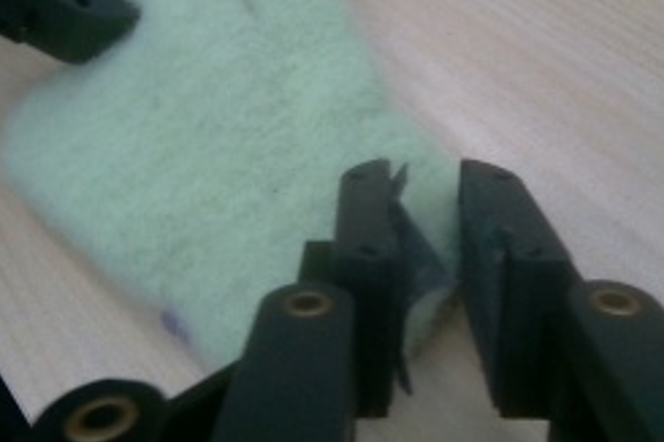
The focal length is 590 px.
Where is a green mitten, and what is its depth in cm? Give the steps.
Position in the image: (185, 142)
Edges: (77, 246), (367, 54)
Size in pixels = √((367 − 77)² + (246 − 54)²) = 348 px
True size ≈ 6.3 cm
Distance from the camera = focal length × true size / size in pixels = 590 × 6.3 / 348 = 10.7 cm
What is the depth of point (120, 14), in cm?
11.4
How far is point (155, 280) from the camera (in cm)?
9.4
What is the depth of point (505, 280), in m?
0.071
